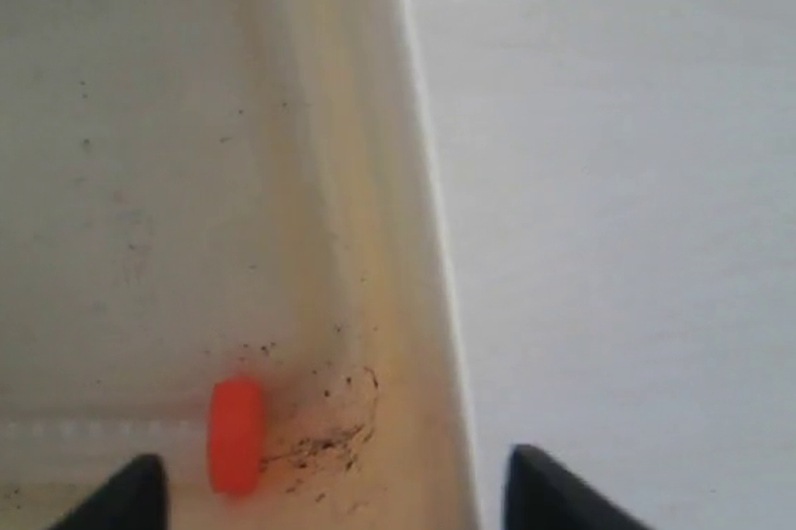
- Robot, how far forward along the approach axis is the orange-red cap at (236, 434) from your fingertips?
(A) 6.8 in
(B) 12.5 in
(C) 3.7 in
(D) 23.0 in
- (C)
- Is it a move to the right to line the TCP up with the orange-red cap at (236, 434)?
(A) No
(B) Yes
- (A)
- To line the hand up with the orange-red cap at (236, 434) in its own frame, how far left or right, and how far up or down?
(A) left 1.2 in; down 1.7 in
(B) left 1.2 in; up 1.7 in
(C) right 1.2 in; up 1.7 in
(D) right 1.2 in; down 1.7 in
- (A)
